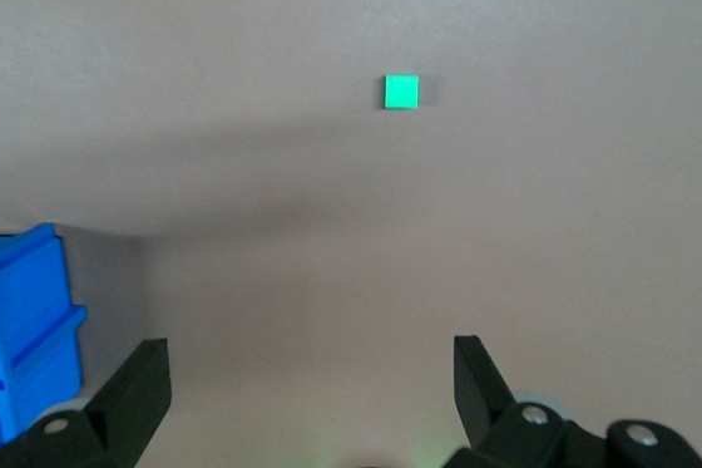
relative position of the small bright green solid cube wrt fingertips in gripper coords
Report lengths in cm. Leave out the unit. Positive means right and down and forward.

[+7.5, -10.7, +37.7]

